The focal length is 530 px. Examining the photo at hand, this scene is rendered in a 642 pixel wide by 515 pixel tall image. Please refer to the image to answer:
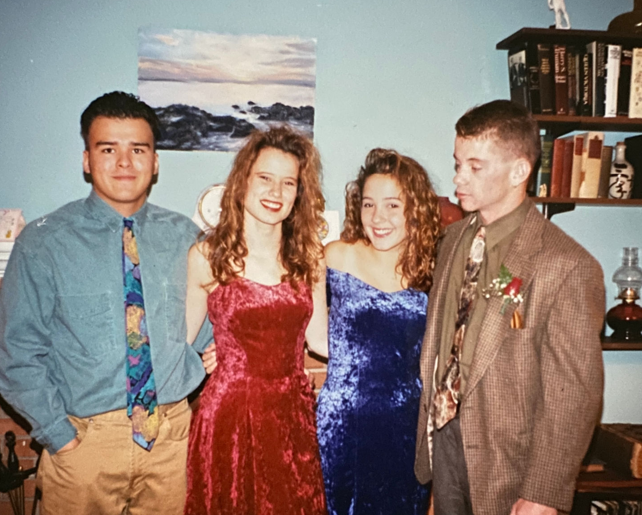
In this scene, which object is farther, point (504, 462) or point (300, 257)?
point (300, 257)

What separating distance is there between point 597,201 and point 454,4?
120 centimetres

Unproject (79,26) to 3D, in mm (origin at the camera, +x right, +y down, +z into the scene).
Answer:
(-1118, -1068, 2492)

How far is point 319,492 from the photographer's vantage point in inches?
71.7

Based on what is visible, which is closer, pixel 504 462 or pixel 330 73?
pixel 504 462

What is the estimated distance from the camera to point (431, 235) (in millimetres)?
2002

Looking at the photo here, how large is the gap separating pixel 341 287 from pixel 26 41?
1.87m

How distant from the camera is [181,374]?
187cm

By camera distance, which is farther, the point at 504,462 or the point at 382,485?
the point at 382,485

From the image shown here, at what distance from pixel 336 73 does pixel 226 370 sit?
61.8 inches

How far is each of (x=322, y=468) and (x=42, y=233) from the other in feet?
4.07

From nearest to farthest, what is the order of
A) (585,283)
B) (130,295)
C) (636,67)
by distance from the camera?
(585,283), (130,295), (636,67)

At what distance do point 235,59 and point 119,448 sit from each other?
1774 mm

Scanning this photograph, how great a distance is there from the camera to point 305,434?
6.03 feet

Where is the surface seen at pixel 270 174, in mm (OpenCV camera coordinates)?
(-177, -294, 1898)

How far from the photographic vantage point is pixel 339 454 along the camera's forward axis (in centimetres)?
189

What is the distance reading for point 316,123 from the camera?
2.65 m

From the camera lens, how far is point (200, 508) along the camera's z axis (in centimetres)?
176

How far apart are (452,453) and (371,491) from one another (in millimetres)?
355

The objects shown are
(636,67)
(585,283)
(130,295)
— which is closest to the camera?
(585,283)

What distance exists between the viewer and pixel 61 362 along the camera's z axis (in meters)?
1.75

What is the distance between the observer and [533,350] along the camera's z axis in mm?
1548

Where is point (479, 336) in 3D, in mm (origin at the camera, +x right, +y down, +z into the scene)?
(476, 236, 1600)
